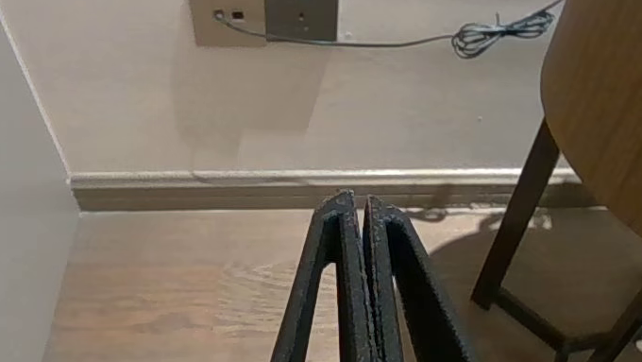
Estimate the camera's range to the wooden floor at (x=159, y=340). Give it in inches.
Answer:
About 37.5 in
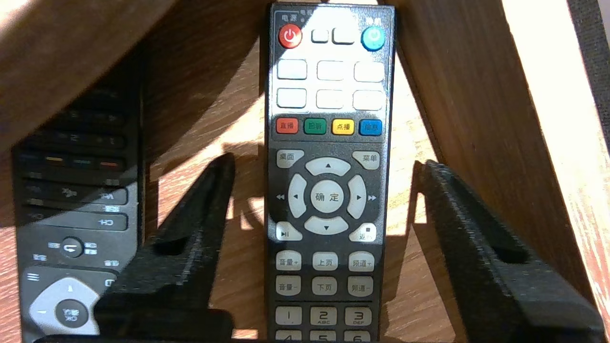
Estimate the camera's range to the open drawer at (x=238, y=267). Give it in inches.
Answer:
About 5.6 in
